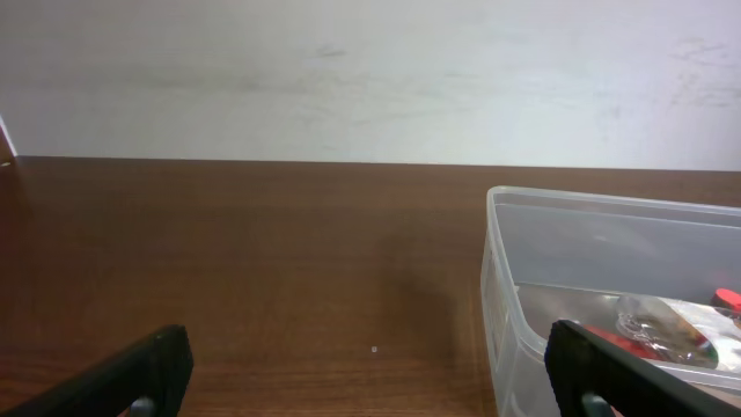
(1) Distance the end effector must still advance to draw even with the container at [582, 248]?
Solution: 0.224 m
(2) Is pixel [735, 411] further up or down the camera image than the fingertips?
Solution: Down
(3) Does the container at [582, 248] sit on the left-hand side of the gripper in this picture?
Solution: No
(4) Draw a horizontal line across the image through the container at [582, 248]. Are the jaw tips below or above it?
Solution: Below
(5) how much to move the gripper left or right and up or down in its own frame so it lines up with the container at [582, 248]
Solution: Right: 0.195 m / down: 0.112 m
